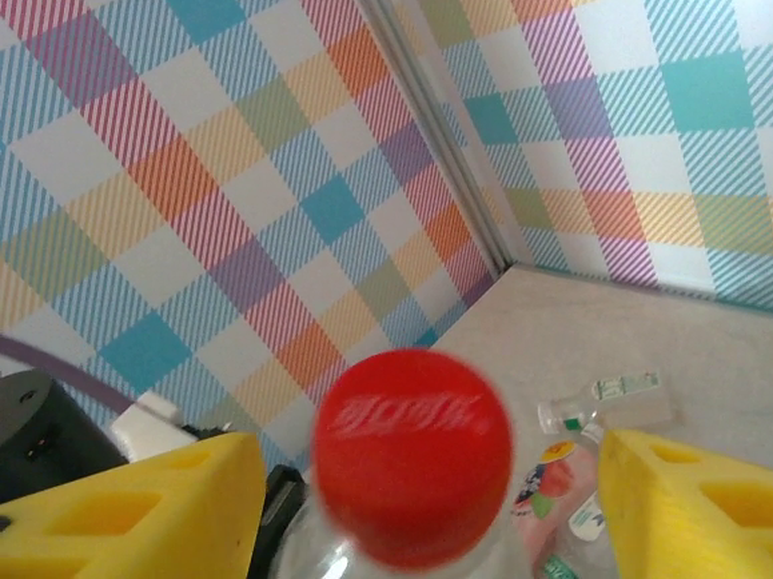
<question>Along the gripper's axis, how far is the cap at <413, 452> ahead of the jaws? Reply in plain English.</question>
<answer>1.1 centimeters or so.</answer>
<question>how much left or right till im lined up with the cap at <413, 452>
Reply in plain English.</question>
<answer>0.3 centimeters left.</answer>
